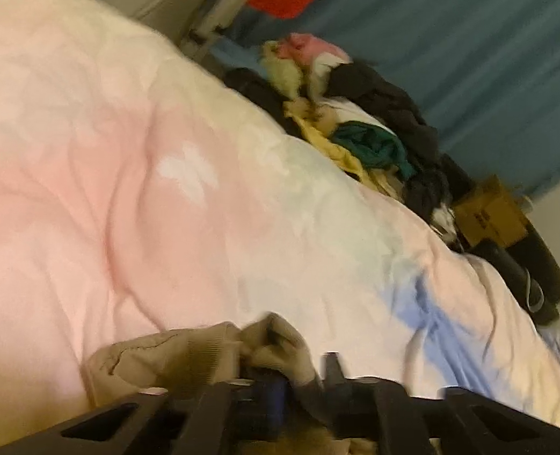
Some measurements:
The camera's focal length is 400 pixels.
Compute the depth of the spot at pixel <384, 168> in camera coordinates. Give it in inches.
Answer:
48.5 in
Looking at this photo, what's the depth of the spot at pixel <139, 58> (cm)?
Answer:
38.3 cm
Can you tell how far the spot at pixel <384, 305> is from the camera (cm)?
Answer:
42.7 cm
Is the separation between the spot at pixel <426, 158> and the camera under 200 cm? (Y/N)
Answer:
Y
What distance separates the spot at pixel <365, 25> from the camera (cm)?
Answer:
131.5 cm
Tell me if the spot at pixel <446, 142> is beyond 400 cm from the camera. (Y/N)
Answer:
N
